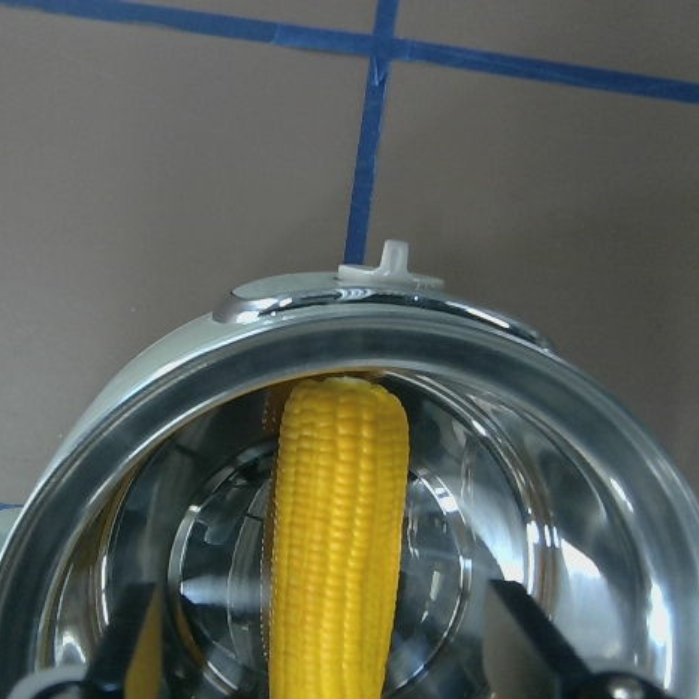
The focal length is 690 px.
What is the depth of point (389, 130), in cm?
33.0
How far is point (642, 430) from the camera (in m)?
0.213
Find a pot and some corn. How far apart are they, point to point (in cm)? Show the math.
Pot: at (541, 487), depth ≈ 27.2 cm
Corn: at (345, 445), depth ≈ 24.6 cm
Difference in the image plane ≈ 8.2 cm
Depth difference = 27.2 - 24.6 = 2.6 cm
Total distance = √(difference in the image plane² + depth difference²) = √(8.2² + 2.6²) = 8.6 cm
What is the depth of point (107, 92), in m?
0.319
